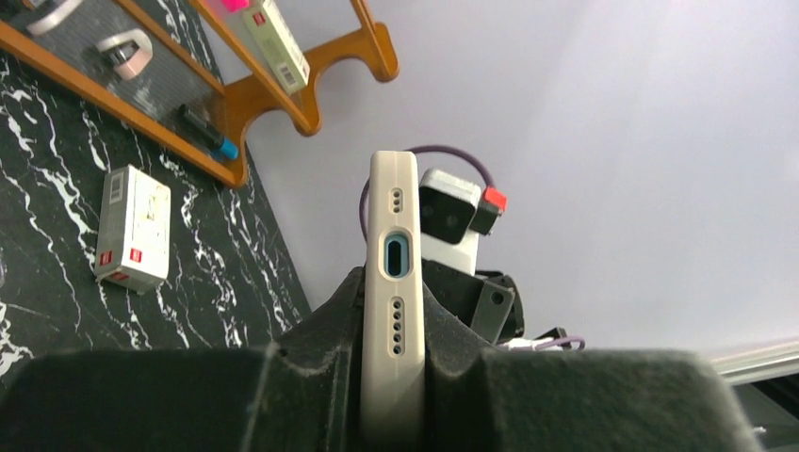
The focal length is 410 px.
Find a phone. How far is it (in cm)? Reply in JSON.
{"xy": [392, 362], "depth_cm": 8.2}
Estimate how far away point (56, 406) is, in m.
0.032
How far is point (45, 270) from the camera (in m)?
0.325
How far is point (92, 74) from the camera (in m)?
0.413
